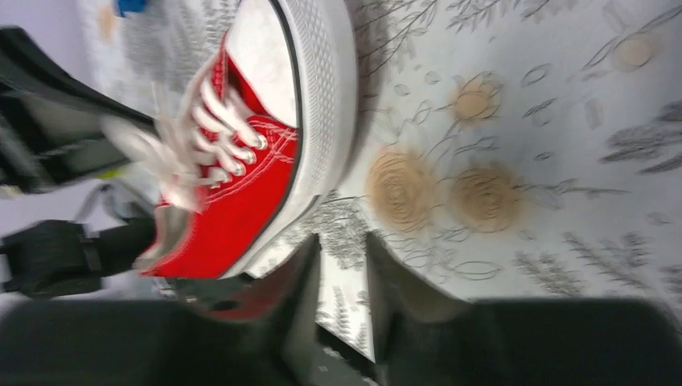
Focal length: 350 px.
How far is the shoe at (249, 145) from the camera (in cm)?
19.0
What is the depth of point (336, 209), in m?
0.202
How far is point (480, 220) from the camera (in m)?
0.141
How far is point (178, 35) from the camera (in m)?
0.302
